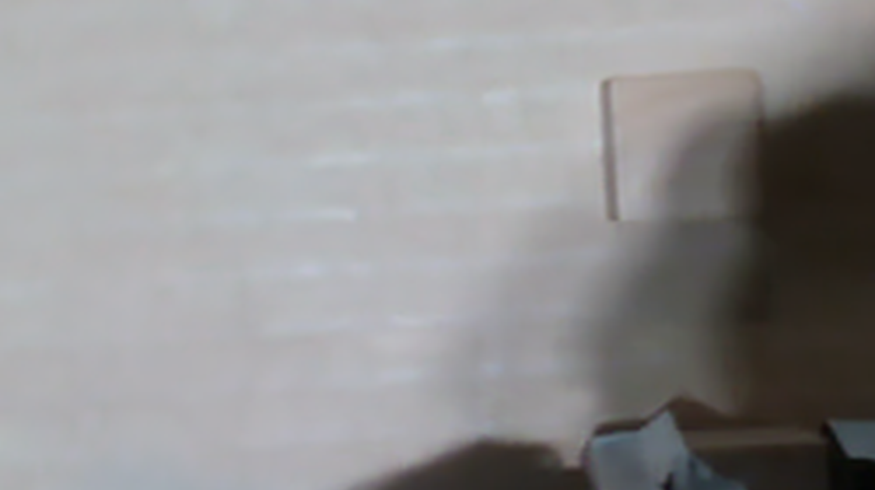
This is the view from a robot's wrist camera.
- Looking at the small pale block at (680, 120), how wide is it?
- Roughly 2.1cm.
